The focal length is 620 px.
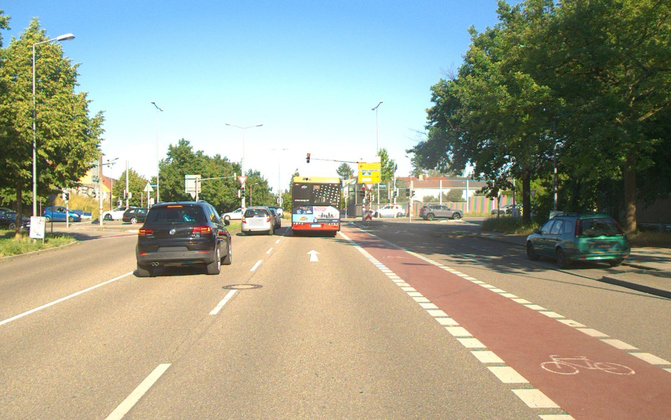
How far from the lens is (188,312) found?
9.34 metres

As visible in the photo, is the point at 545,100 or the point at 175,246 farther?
the point at 545,100

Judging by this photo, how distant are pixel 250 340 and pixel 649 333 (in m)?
5.11

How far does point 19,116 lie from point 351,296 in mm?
20391

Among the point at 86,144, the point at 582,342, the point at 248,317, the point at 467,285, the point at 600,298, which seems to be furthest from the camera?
the point at 86,144

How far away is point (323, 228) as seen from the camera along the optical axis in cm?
3213

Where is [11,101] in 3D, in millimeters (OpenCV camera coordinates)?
(-13786, -4384, 26371)

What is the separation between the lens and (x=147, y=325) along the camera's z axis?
8396 mm

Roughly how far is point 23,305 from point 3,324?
1936mm

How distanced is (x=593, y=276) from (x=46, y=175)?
2373cm

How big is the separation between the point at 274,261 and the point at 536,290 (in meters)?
8.00

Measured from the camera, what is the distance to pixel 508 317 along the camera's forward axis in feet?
29.5

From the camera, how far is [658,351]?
6.99 m

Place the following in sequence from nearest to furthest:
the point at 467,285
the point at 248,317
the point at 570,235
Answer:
the point at 248,317 < the point at 467,285 < the point at 570,235

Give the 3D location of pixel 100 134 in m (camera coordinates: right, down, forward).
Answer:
(-11.37, -3.48, 29.95)

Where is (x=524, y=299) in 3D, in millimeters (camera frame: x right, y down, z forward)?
(3339, 1502, 10985)

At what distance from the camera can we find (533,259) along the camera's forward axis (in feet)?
64.3

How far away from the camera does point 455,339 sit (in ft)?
24.5

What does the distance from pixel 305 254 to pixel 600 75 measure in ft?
42.6

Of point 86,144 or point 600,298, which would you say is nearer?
point 600,298

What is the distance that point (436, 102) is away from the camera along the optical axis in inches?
1478

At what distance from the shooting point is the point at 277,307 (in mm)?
9750

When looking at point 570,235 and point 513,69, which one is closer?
point 570,235
